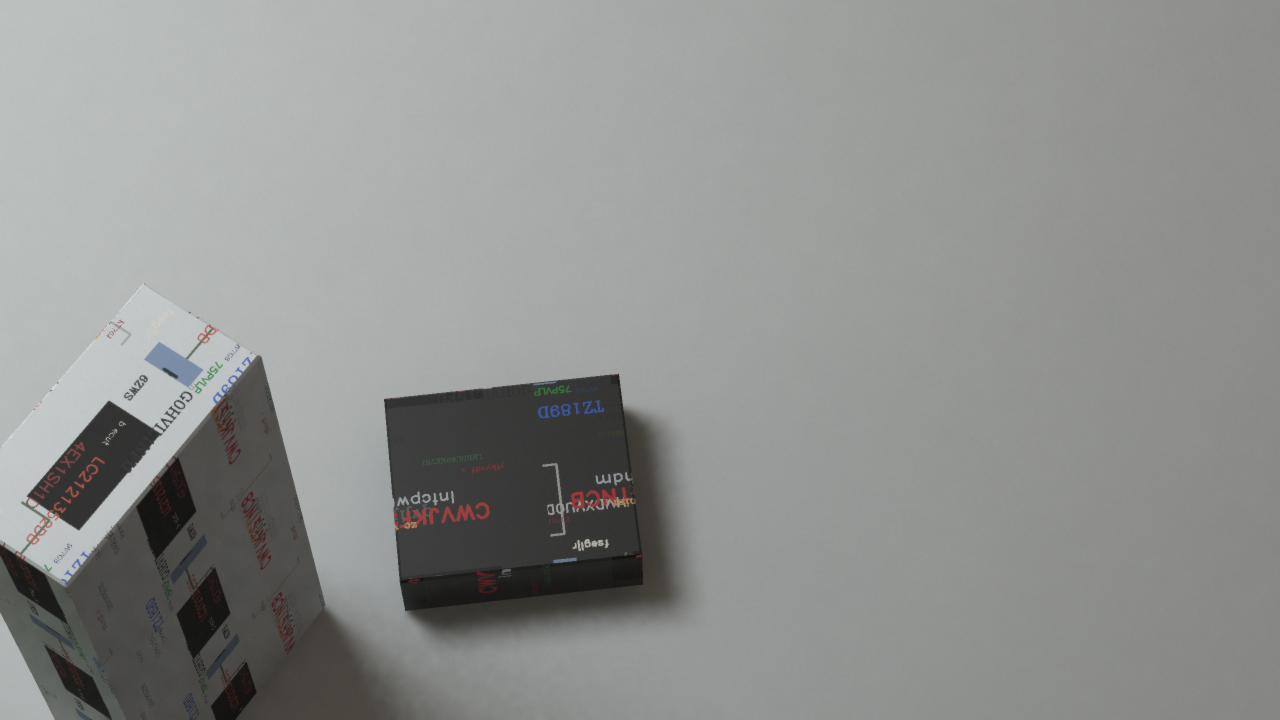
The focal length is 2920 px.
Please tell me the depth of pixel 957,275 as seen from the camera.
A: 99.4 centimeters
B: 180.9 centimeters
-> A
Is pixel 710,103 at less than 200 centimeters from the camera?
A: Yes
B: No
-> A
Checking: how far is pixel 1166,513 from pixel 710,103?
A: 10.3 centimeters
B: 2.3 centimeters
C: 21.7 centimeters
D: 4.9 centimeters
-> C
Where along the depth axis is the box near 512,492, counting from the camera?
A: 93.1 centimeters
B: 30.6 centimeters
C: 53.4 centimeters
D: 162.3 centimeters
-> A
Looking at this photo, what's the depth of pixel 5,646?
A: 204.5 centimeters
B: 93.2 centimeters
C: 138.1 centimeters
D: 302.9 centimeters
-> B
